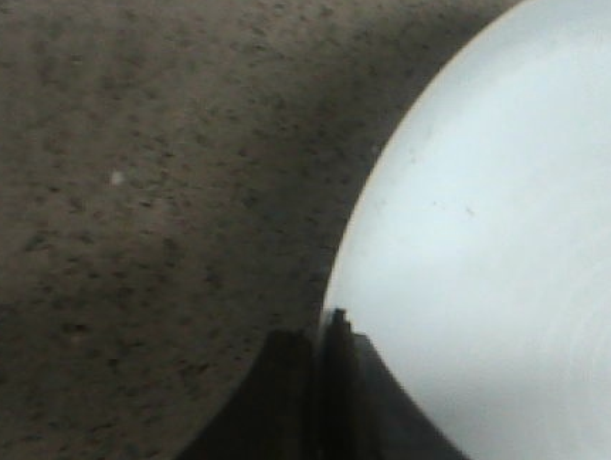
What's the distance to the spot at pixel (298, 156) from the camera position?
20.3 cm.

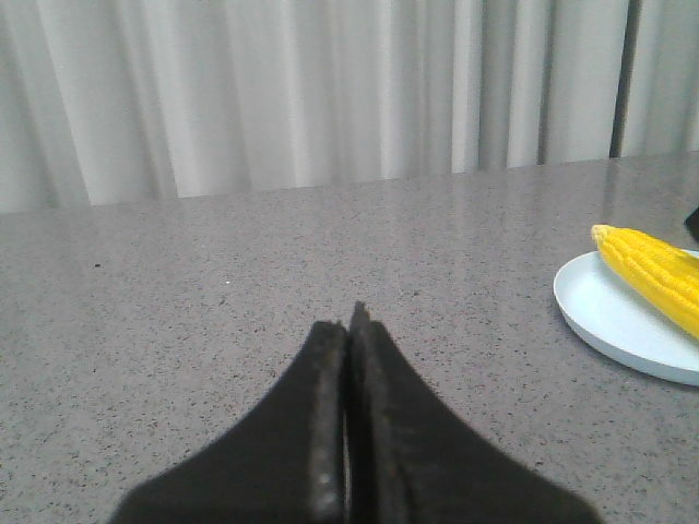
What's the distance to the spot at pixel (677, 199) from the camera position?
64.9 cm.

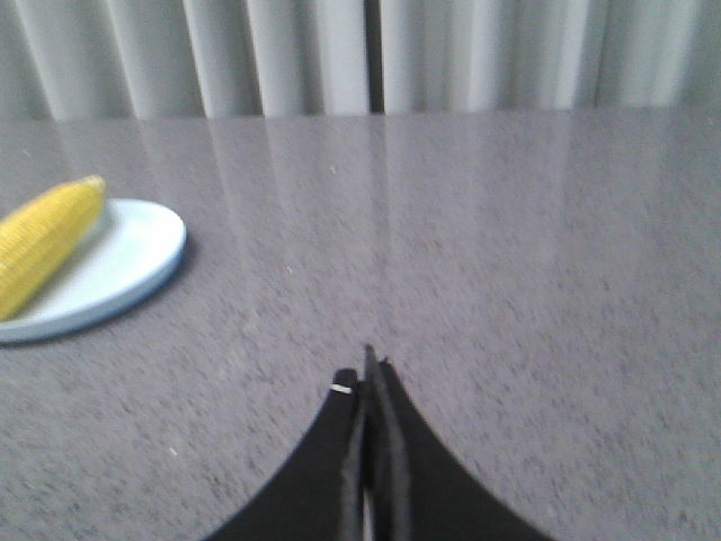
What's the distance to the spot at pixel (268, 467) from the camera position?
26.8 cm.

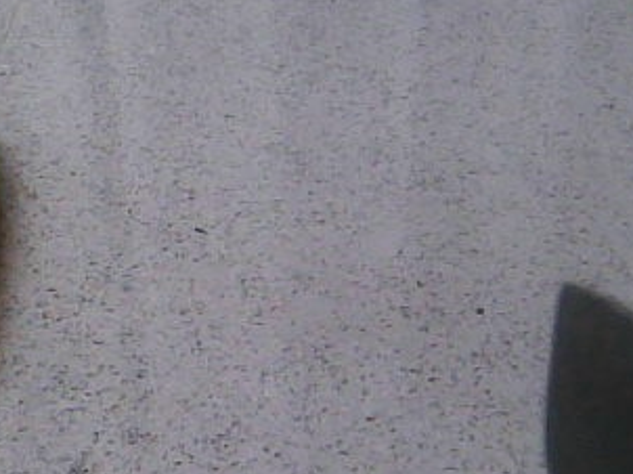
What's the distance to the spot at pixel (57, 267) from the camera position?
44.4 cm.

